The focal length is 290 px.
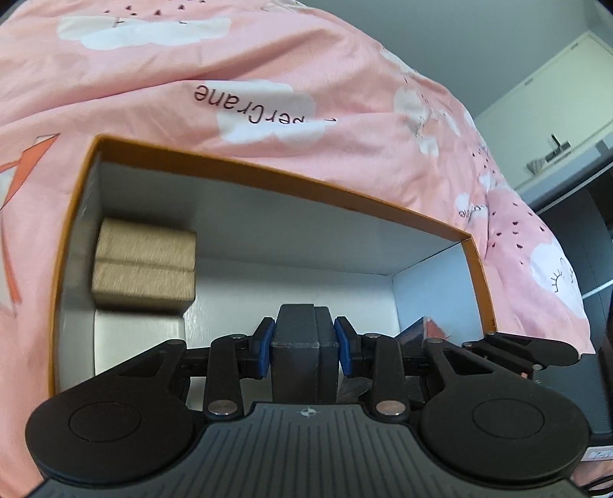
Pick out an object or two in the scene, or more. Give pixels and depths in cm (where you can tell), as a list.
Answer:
- dark grey box [305, 356]: 11.8 cm
- pink duvet [268, 77]: 27.5 cm
- white door [552, 115]
- tan cardboard box [144, 259]: 13.4 cm

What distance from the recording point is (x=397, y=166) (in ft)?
1.157

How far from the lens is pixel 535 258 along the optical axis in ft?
1.290

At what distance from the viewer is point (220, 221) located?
0.164m

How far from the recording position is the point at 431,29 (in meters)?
1.191

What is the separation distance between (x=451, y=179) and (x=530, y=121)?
1802mm

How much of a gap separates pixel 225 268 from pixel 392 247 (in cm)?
14.3

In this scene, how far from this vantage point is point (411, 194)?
381mm

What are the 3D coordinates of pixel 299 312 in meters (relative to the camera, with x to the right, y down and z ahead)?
(-0.005, 0.027, 0.146)

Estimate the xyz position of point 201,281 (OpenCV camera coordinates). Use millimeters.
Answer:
(-79, 16, 200)

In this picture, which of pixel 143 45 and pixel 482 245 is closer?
pixel 143 45

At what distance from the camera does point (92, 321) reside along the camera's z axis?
12.3 cm

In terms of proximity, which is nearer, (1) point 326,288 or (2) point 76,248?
(2) point 76,248

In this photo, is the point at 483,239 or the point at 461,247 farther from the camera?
the point at 483,239

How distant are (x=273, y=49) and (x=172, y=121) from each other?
15.9cm

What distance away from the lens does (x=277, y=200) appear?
0.512 ft

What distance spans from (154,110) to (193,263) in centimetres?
14.7

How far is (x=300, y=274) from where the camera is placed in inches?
10.05
